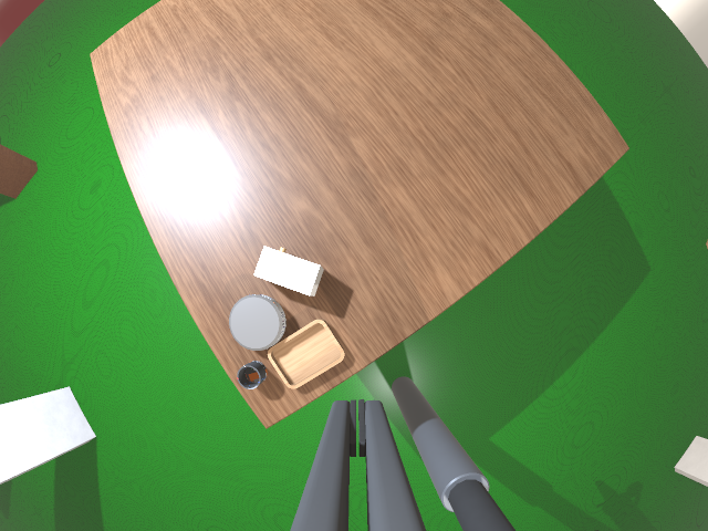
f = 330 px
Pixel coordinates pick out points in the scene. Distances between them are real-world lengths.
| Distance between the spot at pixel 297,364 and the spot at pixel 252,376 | 3.0 inches |
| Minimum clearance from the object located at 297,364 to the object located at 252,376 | 0.7 inches |
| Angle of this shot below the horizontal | 84° |
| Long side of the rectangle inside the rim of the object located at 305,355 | 3.7 inches |
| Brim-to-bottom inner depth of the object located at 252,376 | 1.3 inches |
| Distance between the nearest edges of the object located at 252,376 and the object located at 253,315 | 0.9 inches |
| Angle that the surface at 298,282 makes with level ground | 0° |
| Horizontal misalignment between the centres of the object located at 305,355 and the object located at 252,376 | 3.6 inches |
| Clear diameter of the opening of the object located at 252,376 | 1.3 inches |
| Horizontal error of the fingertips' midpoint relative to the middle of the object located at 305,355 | 3.4 inches |
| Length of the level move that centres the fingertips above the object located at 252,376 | 6.9 inches |
